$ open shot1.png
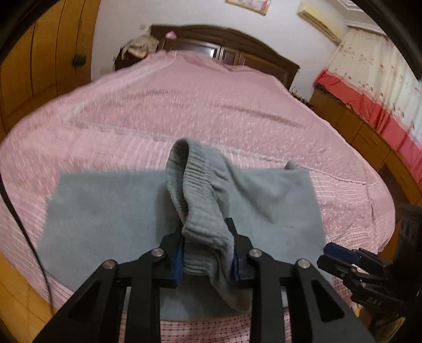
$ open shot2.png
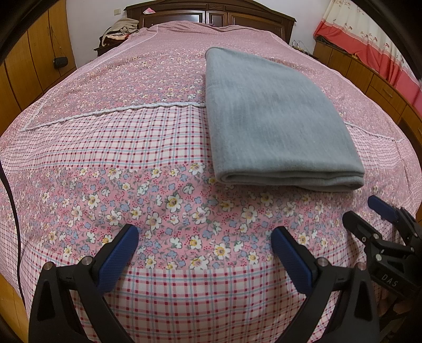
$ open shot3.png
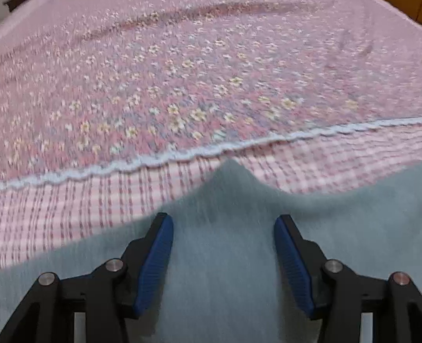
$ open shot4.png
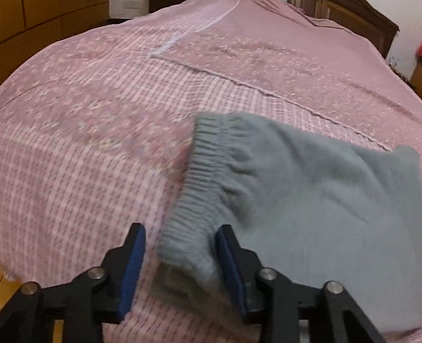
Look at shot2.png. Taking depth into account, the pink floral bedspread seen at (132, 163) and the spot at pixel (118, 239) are 0.06 m apart.
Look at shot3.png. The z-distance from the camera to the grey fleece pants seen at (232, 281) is 0.10 m.
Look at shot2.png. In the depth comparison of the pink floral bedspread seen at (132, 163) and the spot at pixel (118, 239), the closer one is the spot at pixel (118, 239).
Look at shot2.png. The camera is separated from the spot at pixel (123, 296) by 0.07 m.
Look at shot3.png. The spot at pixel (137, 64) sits 0.20 m from the camera.
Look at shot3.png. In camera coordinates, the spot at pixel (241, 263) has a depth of 0.11 m.
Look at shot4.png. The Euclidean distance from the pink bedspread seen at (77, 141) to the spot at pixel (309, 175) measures 0.20 m.
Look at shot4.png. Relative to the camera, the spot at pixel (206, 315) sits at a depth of 0.12 m.
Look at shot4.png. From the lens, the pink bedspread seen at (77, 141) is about 0.18 m away.
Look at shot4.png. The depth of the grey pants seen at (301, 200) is 0.16 m.
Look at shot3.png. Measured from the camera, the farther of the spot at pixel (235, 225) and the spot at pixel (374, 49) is the spot at pixel (374, 49).
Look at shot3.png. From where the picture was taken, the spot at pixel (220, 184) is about 0.13 m away.
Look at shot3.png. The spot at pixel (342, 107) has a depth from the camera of 0.18 m.
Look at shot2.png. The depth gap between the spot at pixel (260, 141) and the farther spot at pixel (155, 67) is 0.16 m.
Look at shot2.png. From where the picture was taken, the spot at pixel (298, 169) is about 0.09 m away.
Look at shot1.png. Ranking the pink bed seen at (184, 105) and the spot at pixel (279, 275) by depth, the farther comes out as the pink bed seen at (184, 105).
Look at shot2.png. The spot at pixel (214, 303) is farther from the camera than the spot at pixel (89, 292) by 0.03 m.
